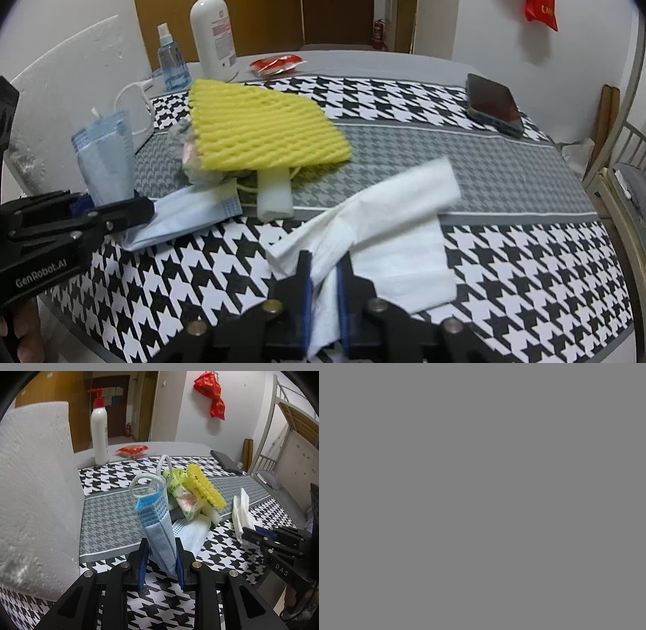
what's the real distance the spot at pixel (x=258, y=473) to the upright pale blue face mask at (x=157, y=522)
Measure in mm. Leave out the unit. 1594
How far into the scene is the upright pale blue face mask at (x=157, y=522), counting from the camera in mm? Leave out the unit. 65
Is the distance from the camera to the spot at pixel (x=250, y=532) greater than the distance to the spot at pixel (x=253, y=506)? No
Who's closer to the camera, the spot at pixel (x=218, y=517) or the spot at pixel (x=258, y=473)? spot at pixel (x=218, y=517)
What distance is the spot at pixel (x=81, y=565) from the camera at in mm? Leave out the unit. 111
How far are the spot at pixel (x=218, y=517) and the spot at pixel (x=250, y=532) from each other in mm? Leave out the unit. 58
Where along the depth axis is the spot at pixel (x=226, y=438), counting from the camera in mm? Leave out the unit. 1355
